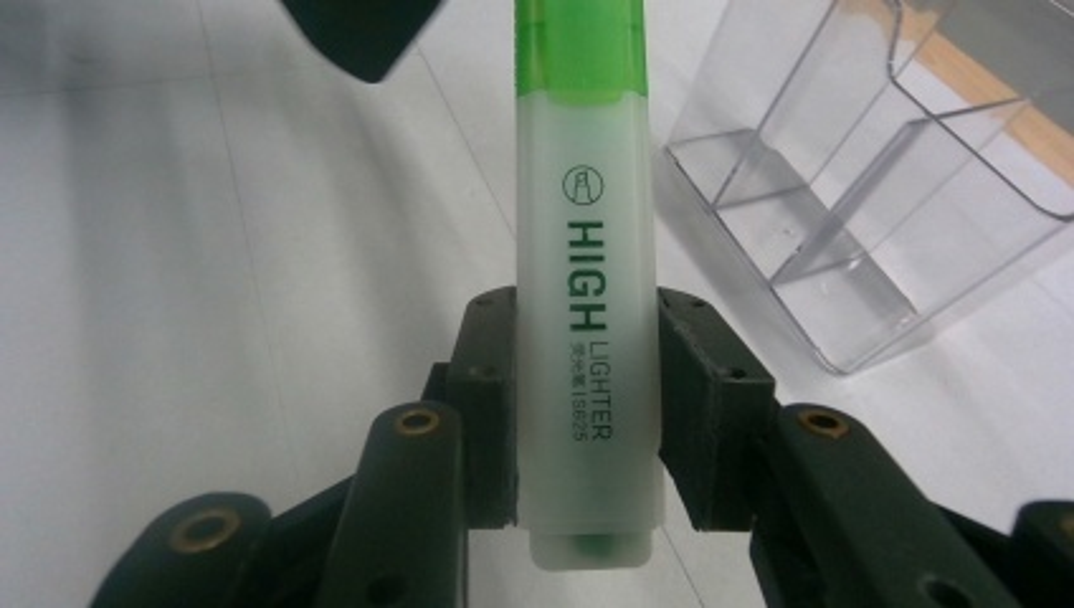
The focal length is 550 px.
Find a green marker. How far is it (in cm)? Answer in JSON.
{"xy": [591, 497], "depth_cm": 7.8}
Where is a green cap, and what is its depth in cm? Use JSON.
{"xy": [578, 36], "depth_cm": 8.6}
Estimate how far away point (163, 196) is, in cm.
19.6
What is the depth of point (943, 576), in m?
0.04
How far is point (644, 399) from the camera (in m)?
0.08
